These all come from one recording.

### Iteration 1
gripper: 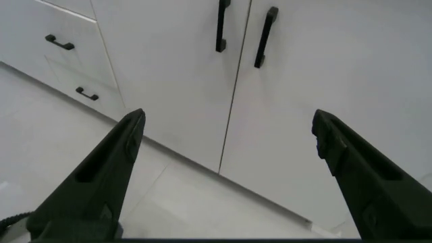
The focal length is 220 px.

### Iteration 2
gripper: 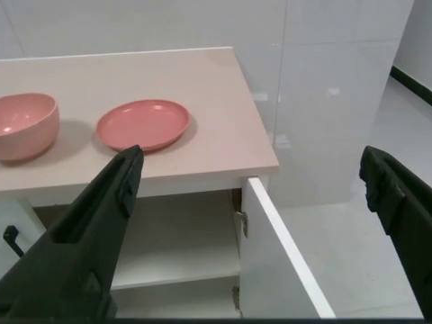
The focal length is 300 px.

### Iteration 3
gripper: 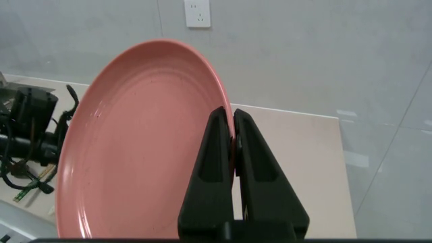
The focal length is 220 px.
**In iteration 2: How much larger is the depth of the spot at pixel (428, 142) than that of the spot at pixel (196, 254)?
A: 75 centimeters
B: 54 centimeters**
A


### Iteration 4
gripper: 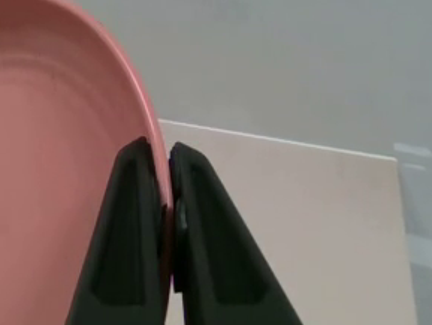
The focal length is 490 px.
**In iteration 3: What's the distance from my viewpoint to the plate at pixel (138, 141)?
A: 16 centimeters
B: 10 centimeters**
A

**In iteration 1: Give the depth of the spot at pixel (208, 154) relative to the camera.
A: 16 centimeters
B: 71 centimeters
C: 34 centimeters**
B

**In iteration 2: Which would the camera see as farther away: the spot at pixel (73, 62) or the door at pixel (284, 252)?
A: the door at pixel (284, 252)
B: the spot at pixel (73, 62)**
B

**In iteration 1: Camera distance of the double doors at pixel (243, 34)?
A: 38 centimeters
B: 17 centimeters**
A

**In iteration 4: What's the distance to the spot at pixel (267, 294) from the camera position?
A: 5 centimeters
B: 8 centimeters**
B

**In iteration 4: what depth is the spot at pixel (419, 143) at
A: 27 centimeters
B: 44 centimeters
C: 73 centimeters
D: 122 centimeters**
C

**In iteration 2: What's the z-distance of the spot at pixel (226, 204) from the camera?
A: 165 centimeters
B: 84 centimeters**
B

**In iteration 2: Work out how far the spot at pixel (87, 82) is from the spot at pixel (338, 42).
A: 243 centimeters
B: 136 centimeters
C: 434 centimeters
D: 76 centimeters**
D

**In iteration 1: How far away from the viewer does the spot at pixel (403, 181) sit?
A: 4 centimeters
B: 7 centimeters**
B

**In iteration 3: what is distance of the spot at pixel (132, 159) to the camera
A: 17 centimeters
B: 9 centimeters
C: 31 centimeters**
A

